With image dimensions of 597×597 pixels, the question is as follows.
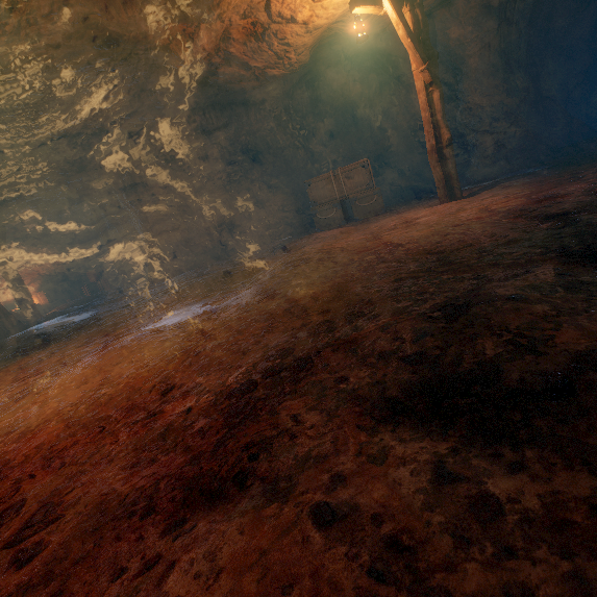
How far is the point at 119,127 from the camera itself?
10669mm

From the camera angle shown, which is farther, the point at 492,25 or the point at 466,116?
the point at 466,116

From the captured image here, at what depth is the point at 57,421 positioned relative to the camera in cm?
250

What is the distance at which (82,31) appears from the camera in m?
5.69

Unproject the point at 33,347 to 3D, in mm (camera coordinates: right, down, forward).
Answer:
(-5343, 980, 6748)

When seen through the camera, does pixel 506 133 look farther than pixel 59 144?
No

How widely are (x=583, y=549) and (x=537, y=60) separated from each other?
14.7m

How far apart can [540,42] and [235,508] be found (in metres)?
15.4

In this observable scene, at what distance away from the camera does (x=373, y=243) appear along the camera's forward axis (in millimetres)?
5423

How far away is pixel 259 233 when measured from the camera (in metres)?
13.4

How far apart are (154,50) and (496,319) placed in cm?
820

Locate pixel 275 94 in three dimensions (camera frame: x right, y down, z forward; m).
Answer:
(-0.84, -7.46, 11.97)

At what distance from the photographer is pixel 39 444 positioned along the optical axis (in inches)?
88.0

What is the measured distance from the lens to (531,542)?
2.55 ft

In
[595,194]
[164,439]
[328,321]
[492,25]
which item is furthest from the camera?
[492,25]

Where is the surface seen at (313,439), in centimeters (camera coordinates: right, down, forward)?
(6, 60, 143)

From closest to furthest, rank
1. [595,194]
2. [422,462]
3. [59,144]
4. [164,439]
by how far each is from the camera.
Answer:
[422,462] → [164,439] → [595,194] → [59,144]

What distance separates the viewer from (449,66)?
1038 centimetres

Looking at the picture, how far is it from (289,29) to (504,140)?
6762 mm

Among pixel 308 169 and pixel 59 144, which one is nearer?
pixel 59 144

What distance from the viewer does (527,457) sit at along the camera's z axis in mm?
1016

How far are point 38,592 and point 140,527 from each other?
0.34m

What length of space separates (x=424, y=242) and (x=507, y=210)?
154cm
